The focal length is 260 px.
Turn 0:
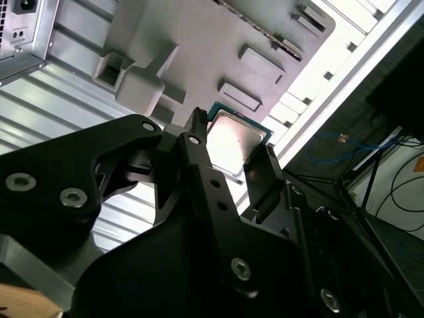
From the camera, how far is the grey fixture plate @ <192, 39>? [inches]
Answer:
11.9 inches
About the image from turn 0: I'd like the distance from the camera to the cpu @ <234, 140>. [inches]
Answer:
5.7 inches
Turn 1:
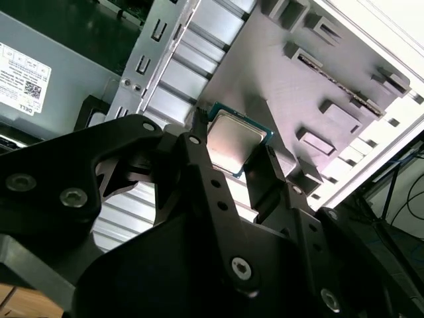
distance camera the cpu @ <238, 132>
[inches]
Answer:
5.6 inches
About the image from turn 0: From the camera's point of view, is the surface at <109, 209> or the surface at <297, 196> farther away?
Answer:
the surface at <109, 209>
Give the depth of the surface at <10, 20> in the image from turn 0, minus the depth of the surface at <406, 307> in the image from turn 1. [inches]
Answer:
6.5 inches
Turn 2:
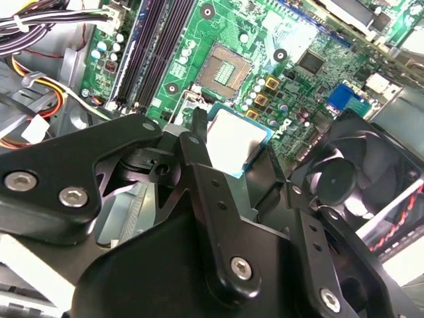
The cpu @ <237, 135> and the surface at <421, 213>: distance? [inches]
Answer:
4.6 inches
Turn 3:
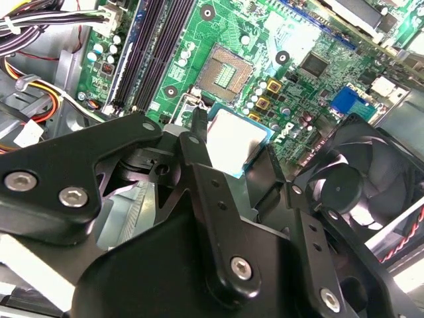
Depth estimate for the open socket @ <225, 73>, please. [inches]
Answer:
9.3 inches
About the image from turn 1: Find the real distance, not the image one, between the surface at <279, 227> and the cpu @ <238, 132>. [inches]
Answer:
2.3 inches
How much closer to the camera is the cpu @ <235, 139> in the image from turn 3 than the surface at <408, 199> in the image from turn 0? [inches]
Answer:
49.3 inches
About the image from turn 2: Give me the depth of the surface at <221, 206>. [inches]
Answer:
3.2 inches
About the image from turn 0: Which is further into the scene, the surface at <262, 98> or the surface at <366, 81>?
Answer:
the surface at <366, 81>
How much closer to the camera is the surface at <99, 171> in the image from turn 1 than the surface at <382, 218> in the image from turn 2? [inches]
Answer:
2.7 inches
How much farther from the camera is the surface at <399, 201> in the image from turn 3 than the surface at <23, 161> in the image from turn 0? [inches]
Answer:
3.0 inches
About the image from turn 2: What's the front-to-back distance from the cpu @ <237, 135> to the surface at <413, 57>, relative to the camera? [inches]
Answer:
2.5 inches
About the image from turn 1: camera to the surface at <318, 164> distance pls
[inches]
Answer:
15.6 inches
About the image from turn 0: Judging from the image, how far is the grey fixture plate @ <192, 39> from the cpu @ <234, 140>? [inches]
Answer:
8.0 inches
